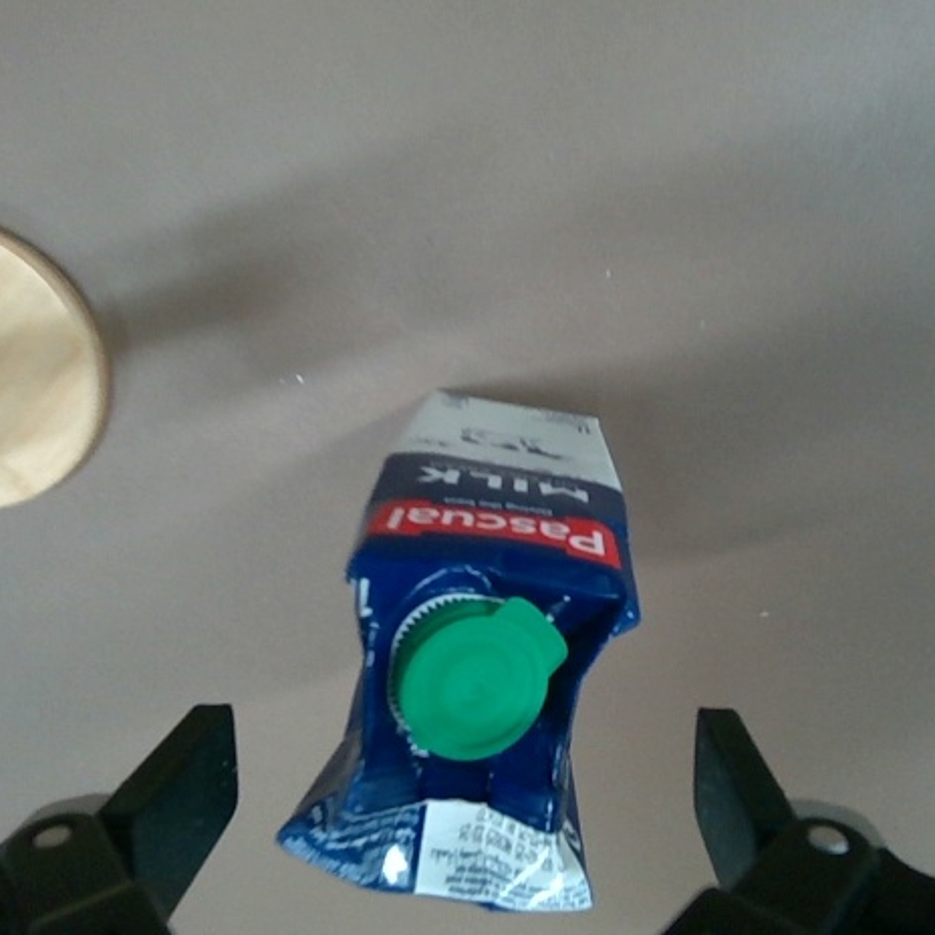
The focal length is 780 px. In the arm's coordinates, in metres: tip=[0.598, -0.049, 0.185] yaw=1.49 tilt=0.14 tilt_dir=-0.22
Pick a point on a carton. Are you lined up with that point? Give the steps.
Carton: at (478, 663)
Spot straight below the gripper: (465, 755)
Gap right in the image ~ 0.004 m
Gap up in the image ~ 0.024 m
Image right, in the arm's axes = (cos(yaw), sin(yaw)) = (cos(1.49), sin(1.49)) = (0.081, 0.997)
Image up, in the arm's axes = (-sin(yaw), cos(yaw)) = (-0.997, 0.081)
Move = gap right * image right + gap up * image up = 0.004 * (0.081, 0.997) + 0.024 * (-0.997, 0.081) = (-0.024, 0.006) m
New position = tip + move = (0.598, -0.049) + (-0.024, 0.006) = (0.574, -0.043) m
Length of the move = sqrt((-0.024)**2 + 0.006**2) = 0.025 m
Lined up (within 0.02 m)? 0.025 >= 0.02, so no
